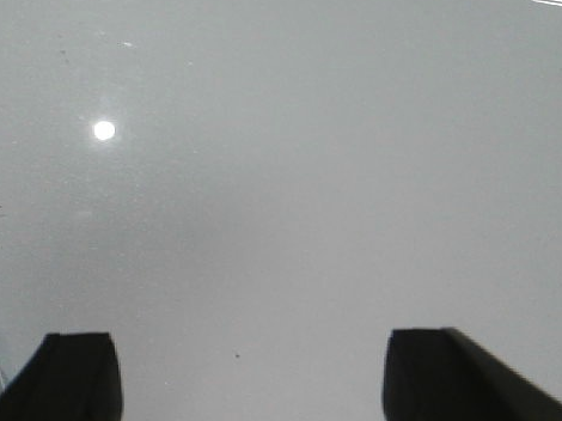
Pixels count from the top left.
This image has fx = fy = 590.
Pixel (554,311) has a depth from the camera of 429 millimetres.
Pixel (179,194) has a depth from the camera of 420 millimetres.
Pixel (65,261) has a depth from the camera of 393 millimetres.
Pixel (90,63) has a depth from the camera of 445 millimetres.
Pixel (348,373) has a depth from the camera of 395 millimetres.
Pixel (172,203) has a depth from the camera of 417 millimetres.
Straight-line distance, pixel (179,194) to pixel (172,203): 9 millimetres.
